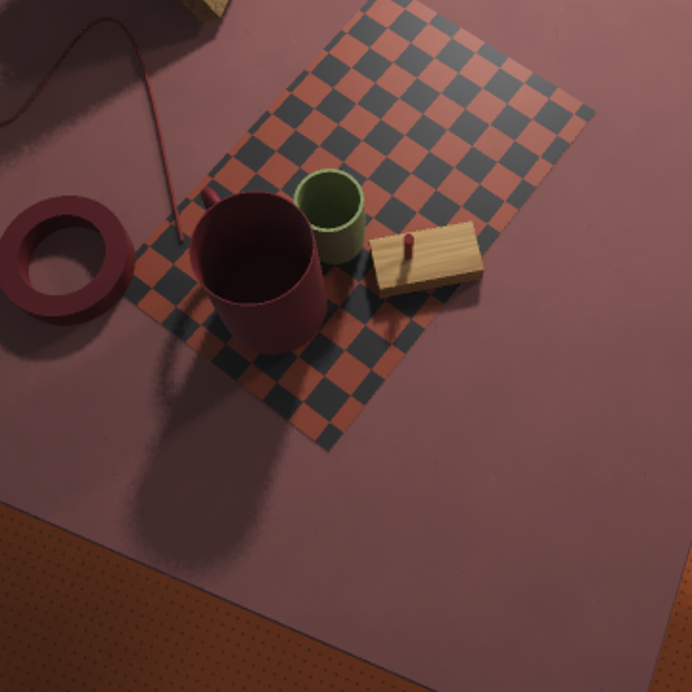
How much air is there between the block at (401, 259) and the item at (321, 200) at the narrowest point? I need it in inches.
0.2in
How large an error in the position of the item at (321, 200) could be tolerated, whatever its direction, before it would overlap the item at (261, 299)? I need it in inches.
0.3in
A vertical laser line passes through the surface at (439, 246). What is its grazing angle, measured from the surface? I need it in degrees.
90°
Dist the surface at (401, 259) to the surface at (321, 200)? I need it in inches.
3.5in
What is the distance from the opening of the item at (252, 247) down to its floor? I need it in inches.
4.5in
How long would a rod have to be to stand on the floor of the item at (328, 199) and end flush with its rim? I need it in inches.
2.6in
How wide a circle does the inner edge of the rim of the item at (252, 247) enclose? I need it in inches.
3.6in
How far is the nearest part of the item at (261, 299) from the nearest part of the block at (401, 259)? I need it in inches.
1.8in
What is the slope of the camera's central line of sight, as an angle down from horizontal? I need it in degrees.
72°
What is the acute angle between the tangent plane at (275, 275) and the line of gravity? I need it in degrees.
90°
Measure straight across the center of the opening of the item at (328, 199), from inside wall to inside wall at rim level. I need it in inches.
2.0in
